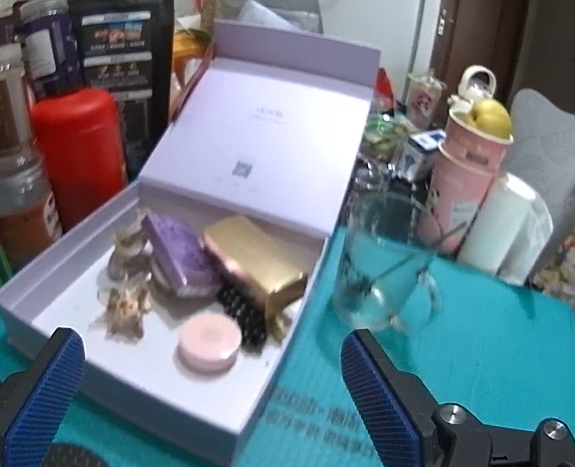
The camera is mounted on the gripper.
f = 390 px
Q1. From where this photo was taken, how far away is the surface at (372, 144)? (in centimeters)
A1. Close to 67.9 centimeters.

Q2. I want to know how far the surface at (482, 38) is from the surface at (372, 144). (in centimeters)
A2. Close to 342.1 centimeters.

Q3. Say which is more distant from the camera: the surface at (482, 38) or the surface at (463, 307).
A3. Probably the surface at (482, 38).

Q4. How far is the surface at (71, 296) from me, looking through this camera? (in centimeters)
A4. Roughly 33.3 centimeters.

